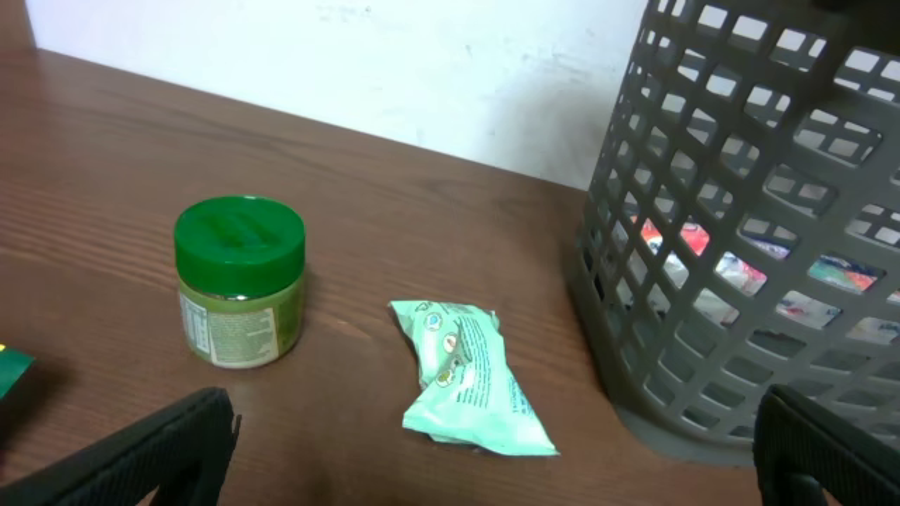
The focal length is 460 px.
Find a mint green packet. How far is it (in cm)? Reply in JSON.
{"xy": [470, 408], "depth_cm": 24.0}
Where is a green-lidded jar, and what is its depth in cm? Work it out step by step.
Position in the image: (242, 231)
Edge pixels: (239, 196), (239, 367)
Size in the image = 367 - 196 = 171 px
Real size ≈ 9.9 cm
Depth = focal length * real size / size in the image = 460 * 9.9 / 171 = 26.6 cm
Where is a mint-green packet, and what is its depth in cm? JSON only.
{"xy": [14, 360], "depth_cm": 19.7}
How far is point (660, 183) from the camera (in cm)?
26.8
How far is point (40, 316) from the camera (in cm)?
26.5
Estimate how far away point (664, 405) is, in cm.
26.2
